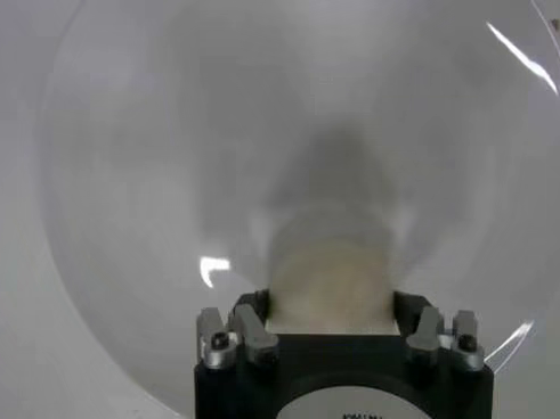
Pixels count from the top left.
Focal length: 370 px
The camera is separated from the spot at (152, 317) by 23 cm.
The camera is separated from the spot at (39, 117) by 23 cm.
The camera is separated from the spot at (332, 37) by 22 cm.
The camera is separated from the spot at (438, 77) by 22 cm.
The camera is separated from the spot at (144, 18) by 21 cm.
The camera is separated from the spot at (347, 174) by 23 cm.
